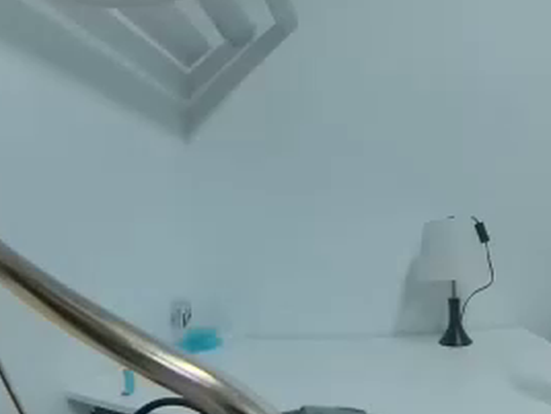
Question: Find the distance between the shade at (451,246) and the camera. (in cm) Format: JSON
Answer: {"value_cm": 78.5}

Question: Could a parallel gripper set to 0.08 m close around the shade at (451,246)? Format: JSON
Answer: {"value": false}

